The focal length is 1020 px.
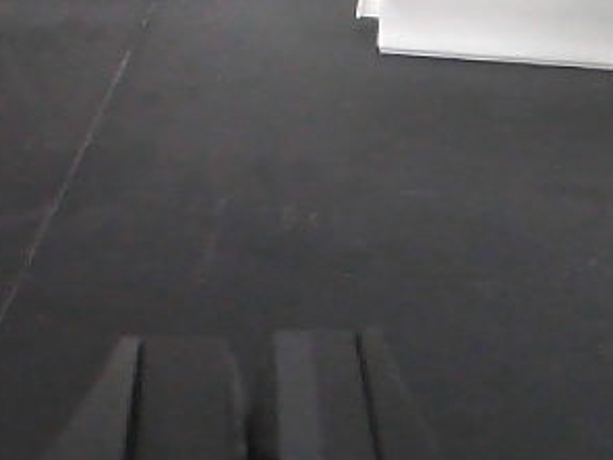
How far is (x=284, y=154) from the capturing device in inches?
18.52

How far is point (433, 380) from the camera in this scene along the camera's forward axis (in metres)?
0.356

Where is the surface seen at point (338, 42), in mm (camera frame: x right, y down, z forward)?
(19, -107, 577)

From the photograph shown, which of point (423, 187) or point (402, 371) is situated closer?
point (402, 371)

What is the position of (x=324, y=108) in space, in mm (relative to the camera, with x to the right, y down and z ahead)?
(9, -61, 509)

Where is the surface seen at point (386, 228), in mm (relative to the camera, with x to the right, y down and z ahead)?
(33, -1, 428)

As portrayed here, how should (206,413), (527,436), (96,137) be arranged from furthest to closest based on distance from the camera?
(96,137) > (527,436) > (206,413)

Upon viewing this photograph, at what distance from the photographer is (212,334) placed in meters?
0.367

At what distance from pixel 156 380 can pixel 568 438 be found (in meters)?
0.261

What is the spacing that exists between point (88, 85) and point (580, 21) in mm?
261

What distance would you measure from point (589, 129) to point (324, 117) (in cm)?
13.0

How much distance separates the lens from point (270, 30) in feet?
1.921

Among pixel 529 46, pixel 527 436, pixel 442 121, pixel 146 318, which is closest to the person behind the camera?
pixel 527 436

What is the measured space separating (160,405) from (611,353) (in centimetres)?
30.2

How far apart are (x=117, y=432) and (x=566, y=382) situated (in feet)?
0.947

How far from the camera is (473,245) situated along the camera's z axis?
422 millimetres

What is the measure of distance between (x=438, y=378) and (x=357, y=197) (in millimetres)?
111

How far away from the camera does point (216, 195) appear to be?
439mm

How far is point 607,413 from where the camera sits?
350 mm

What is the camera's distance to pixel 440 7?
544 millimetres

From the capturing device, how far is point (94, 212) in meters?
0.423

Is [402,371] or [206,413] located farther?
[402,371]
